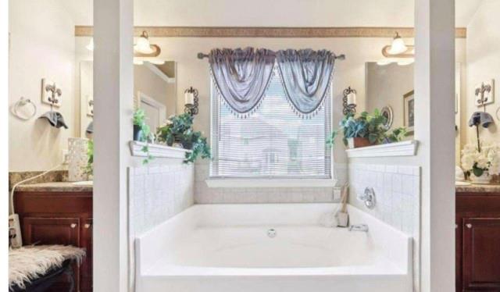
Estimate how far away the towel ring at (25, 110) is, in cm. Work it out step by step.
Endpoints: (15, 117), (32, 101)
True size: about 17.8 cm
Apparent size = sqrt((32 - 15)^2 + (117 - 101)^2) = 23 px
Focal length: about 290 px
Depth = focal length * true size / apparent size = 290 * 17.8 / 23 = 224.4 cm
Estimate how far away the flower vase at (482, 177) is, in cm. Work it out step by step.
Endpoints: (470, 179), (491, 176)
True size: about 17.5 cm
Apparent size = sqrt((491 - 470)^2 + (179 - 176)^2) = 21 px
Depth = focal length * true size / apparent size = 290 * 17.5 / 21 = 241.7 cm
